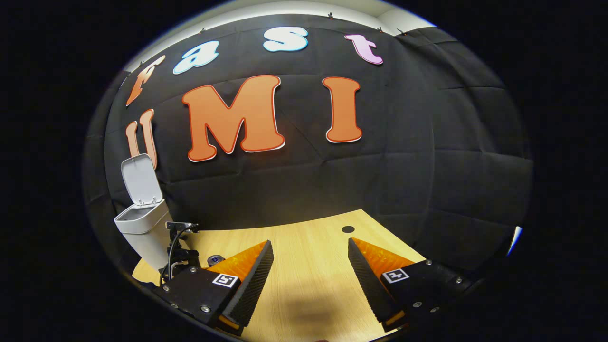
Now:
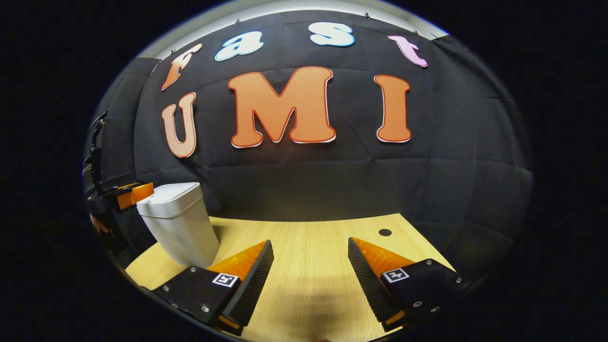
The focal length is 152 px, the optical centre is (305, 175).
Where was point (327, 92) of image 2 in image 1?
[275, 100]
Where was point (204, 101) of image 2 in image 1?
[163, 116]
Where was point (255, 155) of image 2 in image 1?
[211, 167]
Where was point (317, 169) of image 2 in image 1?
[270, 175]
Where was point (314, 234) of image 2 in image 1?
[278, 238]
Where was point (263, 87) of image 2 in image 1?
[214, 100]
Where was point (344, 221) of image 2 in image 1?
[307, 222]
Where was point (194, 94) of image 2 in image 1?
[152, 110]
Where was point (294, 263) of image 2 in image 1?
hidden
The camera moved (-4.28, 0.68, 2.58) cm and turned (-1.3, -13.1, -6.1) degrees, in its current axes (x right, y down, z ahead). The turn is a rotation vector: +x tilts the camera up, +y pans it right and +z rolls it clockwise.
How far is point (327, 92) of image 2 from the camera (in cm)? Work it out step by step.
Same point in image 1: (275, 100)
Lens distortion: too large to triangulate
Depth: about 47.1 cm
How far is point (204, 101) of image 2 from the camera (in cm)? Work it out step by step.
Same point in image 1: (163, 116)
Lens distortion: too large to triangulate
Depth: about 45.2 cm
